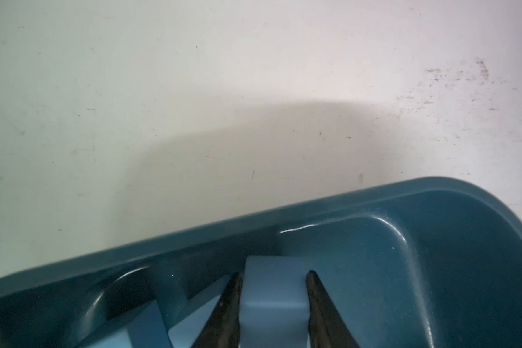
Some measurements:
Could you estimate how far the small light-blue block seen at <273, 300> is from the fingertips of the gripper in centimetres?
Answer:
2.2
